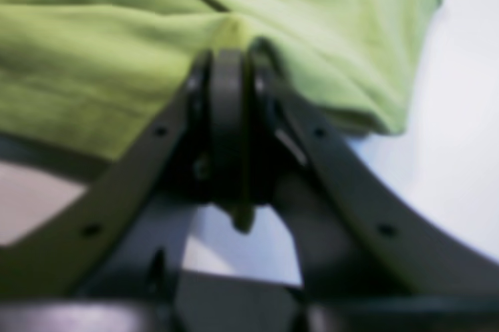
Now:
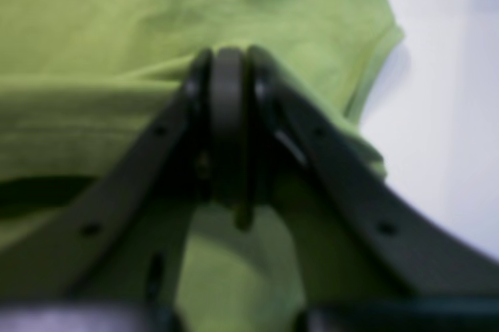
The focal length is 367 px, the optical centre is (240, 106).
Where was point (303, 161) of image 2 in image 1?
on the gripper
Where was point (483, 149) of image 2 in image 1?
out of view
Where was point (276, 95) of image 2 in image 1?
on the gripper
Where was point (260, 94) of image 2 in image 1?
on the gripper
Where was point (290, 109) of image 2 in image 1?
on the gripper
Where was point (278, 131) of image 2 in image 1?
on the gripper
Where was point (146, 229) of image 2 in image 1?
on the gripper
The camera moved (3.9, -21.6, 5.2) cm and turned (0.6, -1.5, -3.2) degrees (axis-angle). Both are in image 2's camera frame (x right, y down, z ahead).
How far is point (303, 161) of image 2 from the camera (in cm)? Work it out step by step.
Match in image 1: it moves with the camera, so can't triangulate
Depth by eye ≈ 7.7 cm
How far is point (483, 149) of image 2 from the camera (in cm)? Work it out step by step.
Match in image 1: out of view, so can't triangulate
Depth by eye ≈ 20.7 cm
